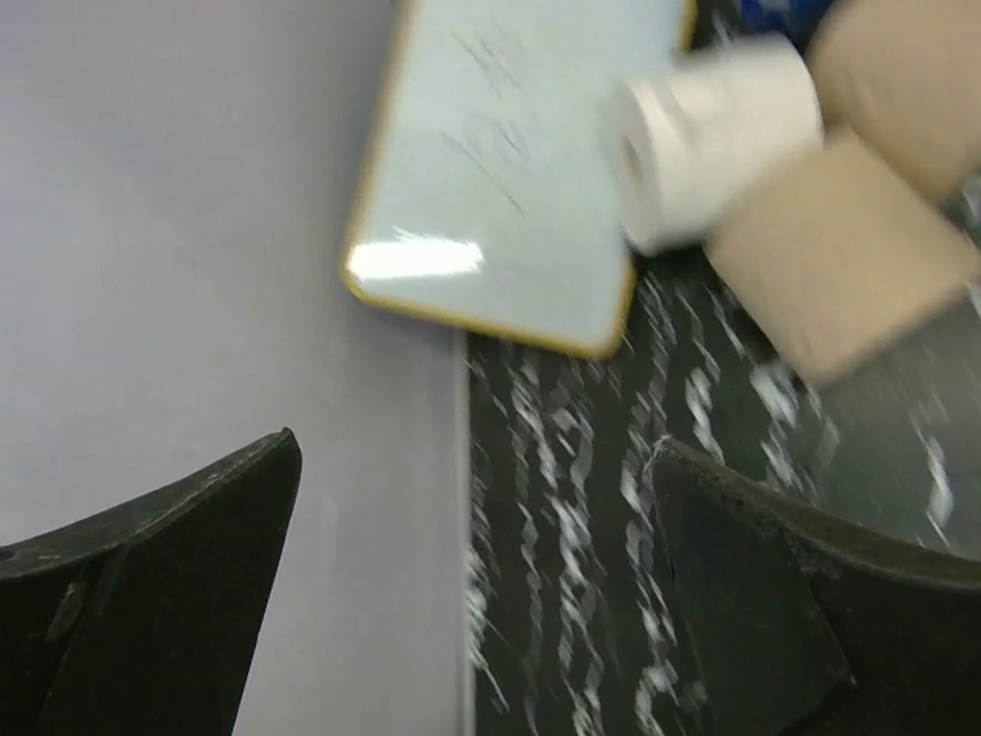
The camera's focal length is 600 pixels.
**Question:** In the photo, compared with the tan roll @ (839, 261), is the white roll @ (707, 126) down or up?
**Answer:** up

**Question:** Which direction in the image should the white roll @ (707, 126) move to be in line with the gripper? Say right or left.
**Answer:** left

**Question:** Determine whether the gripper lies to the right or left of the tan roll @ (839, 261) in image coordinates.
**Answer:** left

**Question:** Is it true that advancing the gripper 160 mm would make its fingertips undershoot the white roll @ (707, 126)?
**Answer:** yes

